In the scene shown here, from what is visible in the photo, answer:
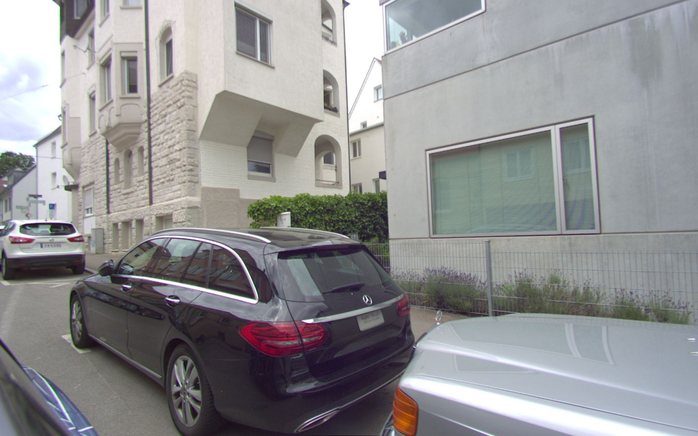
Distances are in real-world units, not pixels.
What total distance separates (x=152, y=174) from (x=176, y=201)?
7.60ft

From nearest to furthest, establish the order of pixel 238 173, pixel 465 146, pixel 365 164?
1. pixel 465 146
2. pixel 238 173
3. pixel 365 164

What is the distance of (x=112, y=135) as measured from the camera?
1428 cm

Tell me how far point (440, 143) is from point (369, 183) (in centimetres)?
1807

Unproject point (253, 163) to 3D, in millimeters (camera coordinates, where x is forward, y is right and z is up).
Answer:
(13164, -3287, 1889)

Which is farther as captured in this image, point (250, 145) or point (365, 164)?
point (365, 164)

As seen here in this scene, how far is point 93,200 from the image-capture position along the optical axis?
706 inches

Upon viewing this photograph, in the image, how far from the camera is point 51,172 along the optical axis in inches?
1319

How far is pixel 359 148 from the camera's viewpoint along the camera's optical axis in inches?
1026

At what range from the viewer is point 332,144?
16.6 m

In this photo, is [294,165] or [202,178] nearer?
[202,178]

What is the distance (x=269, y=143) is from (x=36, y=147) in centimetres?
3554

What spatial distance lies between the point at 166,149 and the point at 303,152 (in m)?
5.06

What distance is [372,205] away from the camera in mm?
11208

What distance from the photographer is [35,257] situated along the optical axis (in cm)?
945

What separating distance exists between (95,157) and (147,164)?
22.0 ft

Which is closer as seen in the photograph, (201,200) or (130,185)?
(201,200)

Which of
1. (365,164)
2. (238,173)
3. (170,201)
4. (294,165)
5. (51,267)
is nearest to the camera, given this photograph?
(51,267)

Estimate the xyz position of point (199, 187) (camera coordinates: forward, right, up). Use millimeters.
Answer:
(11271, -4475, 884)

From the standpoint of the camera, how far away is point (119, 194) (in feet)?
49.4

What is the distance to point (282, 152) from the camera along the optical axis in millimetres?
13821

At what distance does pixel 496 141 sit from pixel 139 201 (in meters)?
12.7

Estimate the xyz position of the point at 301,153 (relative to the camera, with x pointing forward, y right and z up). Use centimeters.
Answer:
(1467, -170, 249)
